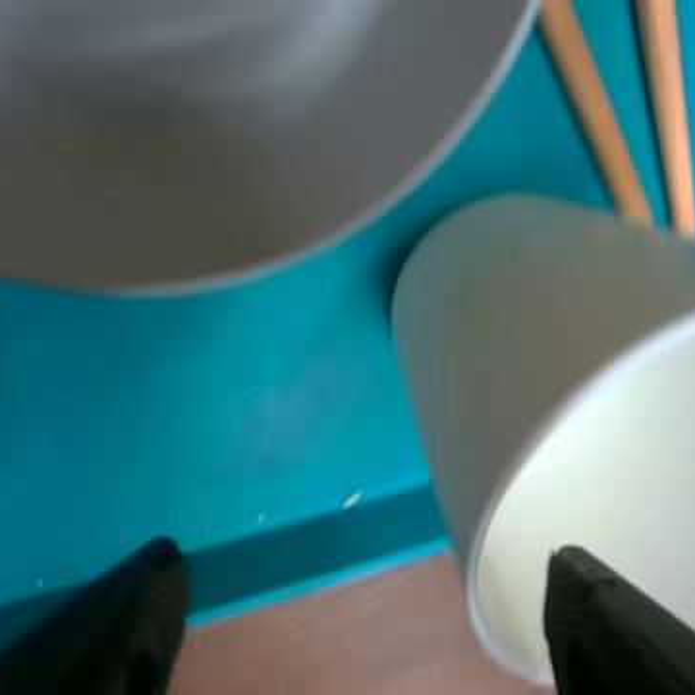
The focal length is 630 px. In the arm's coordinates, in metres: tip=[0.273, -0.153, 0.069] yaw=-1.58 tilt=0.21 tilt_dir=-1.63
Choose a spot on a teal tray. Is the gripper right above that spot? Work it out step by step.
Teal tray: pixel (201, 423)
Spot straight below the gripper: (305, 351)
Error right in the picture ≈ -0.028 m
Error up in the picture ≈ -0.019 m
Picture right, in the arm's axes = (cos(yaw), sin(yaw)) = (cos(-1.58), sin(-1.58)) = (-0.009, -1.000)
Picture up, in the arm's axes = (-sin(yaw), cos(yaw)) = (1.000, -0.009)
Move = error right × picture right + error up × picture up = -0.028 × (-0.009, -1.000) + (-0.019) × (1.000, -0.009) = (-0.019, 0.028) m
Goal = tip + move = (0.273, -0.153) + (-0.019, 0.028) = (0.254, -0.125) m
Length of the move = √((-0.019)² + 0.028²) = 0.034 m
Lined up (within 0.02 m)? 0.034 ≥ 0.02, so no
